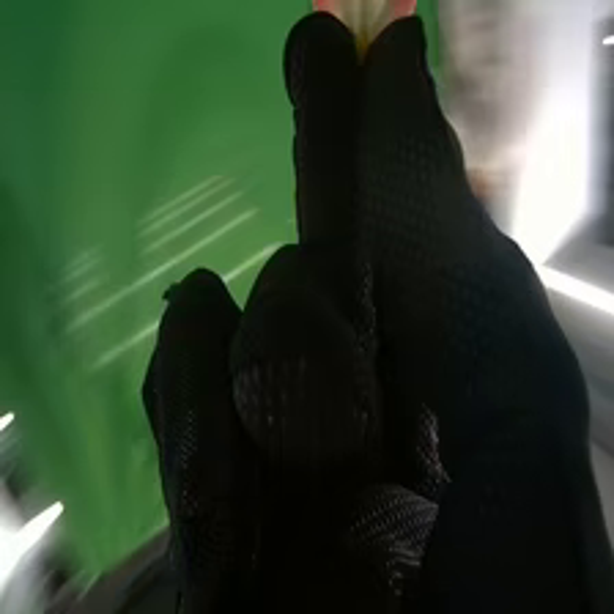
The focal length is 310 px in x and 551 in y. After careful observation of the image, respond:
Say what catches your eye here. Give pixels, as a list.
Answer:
- flower [360, 15]

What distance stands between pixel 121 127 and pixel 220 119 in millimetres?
333

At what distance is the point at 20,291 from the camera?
1067 millimetres

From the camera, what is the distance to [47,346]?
3.678ft

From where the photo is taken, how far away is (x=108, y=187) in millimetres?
1104

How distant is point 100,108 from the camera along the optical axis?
1.04 metres

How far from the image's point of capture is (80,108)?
1032mm

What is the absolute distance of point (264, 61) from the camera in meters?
1.16

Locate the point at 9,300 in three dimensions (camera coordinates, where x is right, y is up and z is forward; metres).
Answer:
(-1.033, 0.009, 1.057)

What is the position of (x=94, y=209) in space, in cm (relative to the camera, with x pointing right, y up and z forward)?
(-77.3, 19.2, 110.2)

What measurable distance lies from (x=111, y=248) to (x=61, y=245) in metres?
0.15

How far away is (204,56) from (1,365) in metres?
0.93

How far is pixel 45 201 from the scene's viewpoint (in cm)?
105.1

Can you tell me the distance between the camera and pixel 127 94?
1.05 metres

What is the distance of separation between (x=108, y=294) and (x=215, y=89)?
594mm
